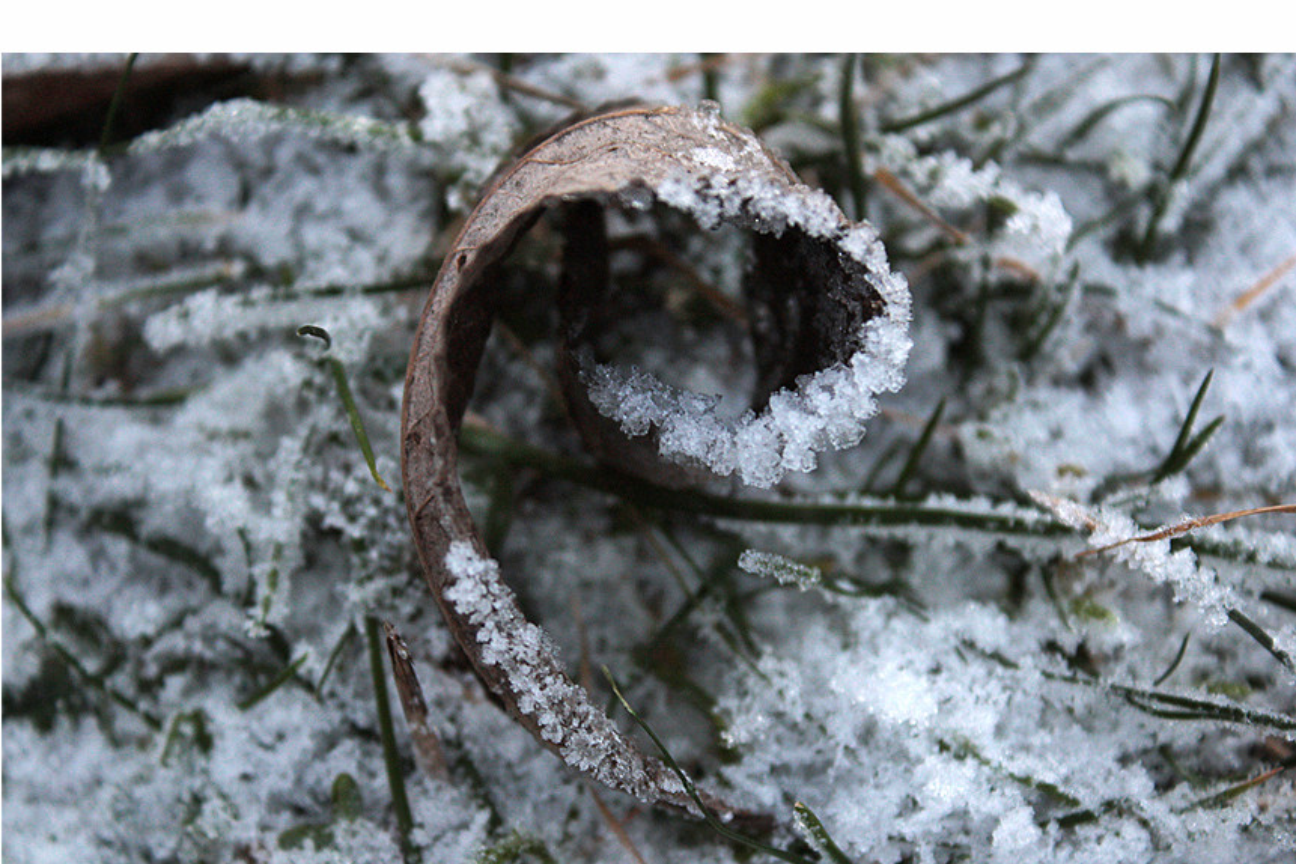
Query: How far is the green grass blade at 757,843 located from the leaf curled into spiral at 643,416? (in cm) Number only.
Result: 3.4
